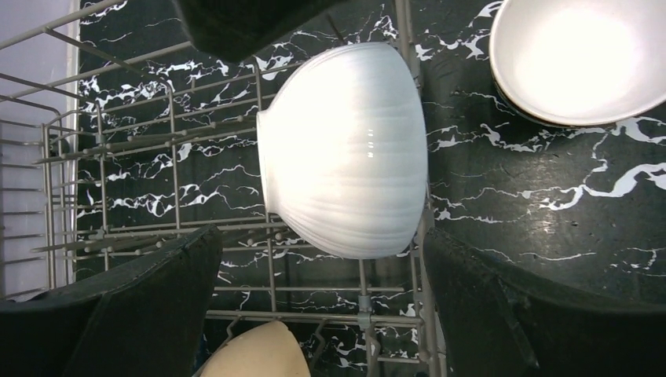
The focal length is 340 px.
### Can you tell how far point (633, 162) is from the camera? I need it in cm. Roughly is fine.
27 centimeters.

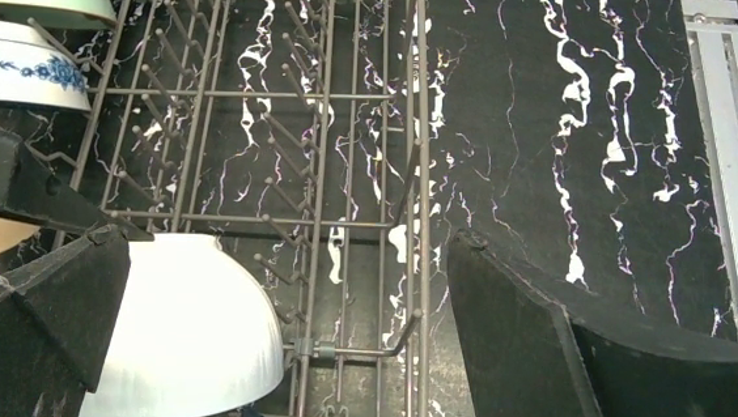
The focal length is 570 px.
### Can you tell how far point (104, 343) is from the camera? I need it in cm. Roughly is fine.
13 centimeters.

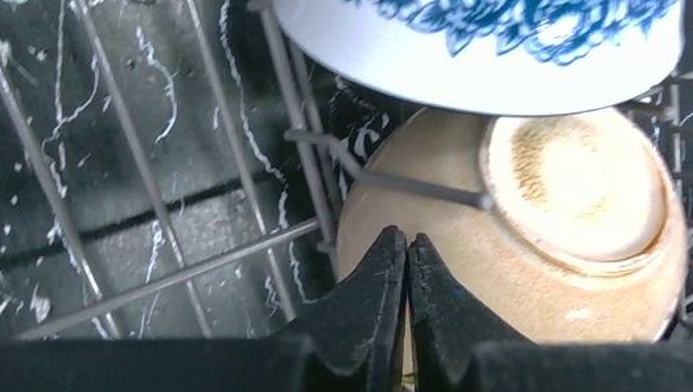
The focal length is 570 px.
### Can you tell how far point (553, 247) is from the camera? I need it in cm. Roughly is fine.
14 centimeters.

